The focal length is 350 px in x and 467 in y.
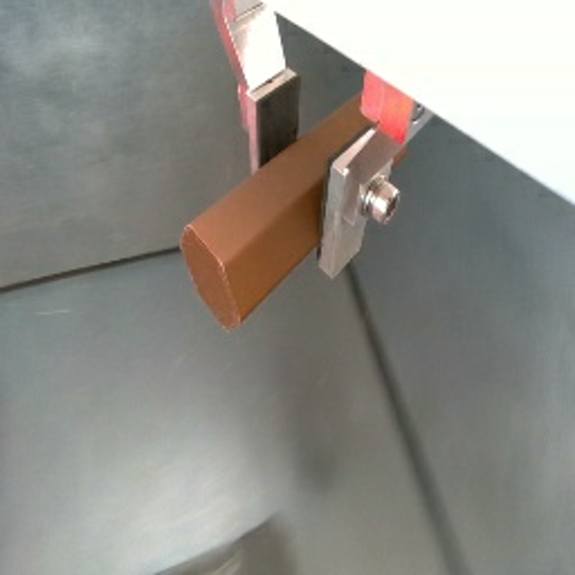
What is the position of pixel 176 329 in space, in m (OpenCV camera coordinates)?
(-0.094, 0.026, 0.318)

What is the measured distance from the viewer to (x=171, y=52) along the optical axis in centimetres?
31.1

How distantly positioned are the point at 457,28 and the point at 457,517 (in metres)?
0.260

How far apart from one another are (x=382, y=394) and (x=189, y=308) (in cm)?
18.2

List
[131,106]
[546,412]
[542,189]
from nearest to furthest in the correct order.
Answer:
[546,412]
[542,189]
[131,106]

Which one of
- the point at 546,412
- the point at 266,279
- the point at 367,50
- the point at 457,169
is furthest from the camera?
the point at 457,169

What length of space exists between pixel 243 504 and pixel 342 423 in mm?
92

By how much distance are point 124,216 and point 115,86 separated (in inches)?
3.38

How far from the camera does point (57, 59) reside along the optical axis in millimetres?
294

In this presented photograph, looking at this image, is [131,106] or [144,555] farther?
[131,106]

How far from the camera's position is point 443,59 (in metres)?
0.068

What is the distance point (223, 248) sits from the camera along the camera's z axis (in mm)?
112

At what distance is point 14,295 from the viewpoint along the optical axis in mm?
324

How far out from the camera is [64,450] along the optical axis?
27.0cm

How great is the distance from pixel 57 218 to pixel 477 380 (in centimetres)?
36.6

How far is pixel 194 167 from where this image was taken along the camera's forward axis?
0.334 meters

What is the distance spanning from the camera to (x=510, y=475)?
233 millimetres

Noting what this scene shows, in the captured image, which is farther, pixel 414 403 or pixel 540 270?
pixel 414 403

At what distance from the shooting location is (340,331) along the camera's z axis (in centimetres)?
32.5

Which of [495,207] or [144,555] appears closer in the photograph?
[144,555]

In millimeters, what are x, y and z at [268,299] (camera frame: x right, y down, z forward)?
(-12, 7, 335)

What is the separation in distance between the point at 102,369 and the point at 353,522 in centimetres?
22.4

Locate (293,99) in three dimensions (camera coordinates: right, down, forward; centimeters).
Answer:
(0.5, -5.7, 13.9)
